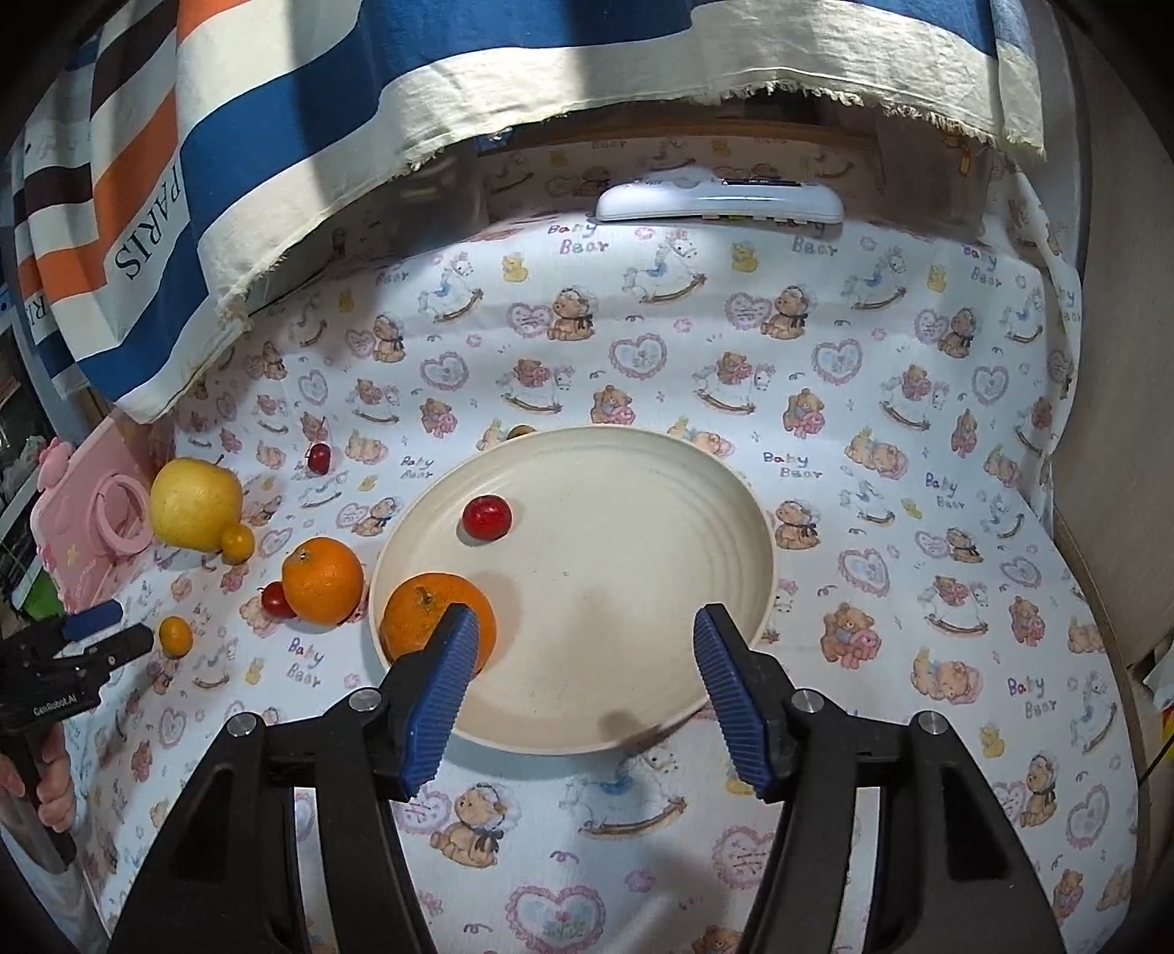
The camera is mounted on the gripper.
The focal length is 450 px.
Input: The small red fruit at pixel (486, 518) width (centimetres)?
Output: 2.8cm
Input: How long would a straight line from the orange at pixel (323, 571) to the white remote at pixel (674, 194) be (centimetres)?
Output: 27.4cm
